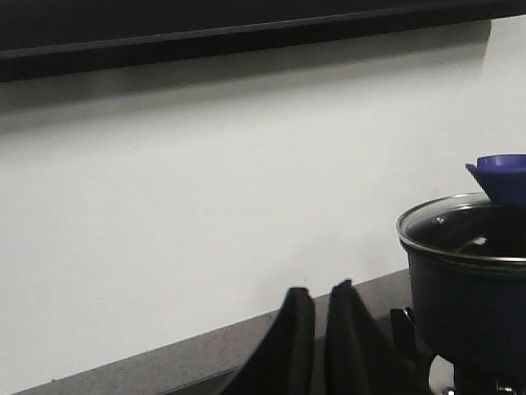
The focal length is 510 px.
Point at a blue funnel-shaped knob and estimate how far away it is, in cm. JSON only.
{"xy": [509, 175], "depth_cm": 35.7}
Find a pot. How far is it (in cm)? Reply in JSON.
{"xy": [523, 297], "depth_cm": 31.3}
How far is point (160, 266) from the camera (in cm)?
56.9
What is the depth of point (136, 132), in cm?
53.8
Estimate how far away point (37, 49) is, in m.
0.420
